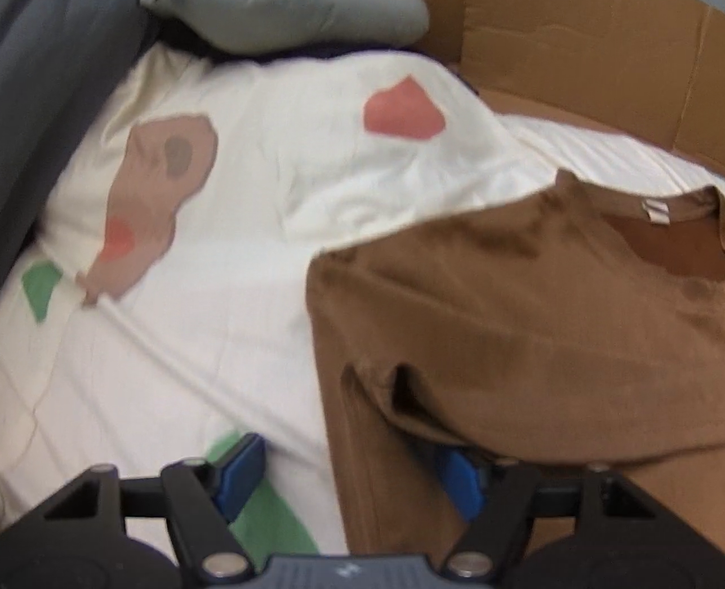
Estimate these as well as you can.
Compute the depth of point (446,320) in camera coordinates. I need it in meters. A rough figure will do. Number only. 0.18
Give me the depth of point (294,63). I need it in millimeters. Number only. 286
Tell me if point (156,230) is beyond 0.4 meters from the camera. No.
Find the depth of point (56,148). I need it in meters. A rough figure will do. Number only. 0.22
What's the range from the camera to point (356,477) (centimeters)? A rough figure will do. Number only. 13
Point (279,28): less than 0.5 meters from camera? Yes.
